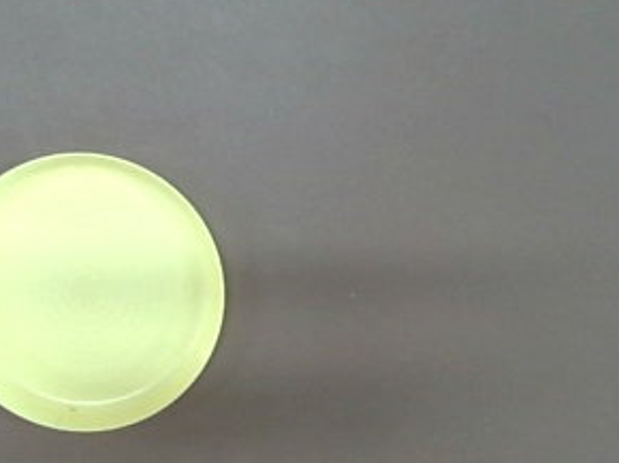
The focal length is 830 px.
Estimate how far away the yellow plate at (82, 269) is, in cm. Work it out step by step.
Physical size: about 18.5 cm
Edge pixels: (82, 154), (82, 429)
Apparent size = 429 - 154 = 275 px
Distance = focal length * physical size / apparent size = 830 * 18.5 / 275 = 55.8 cm
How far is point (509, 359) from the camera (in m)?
0.565
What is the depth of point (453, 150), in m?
0.541
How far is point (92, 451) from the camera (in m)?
0.577
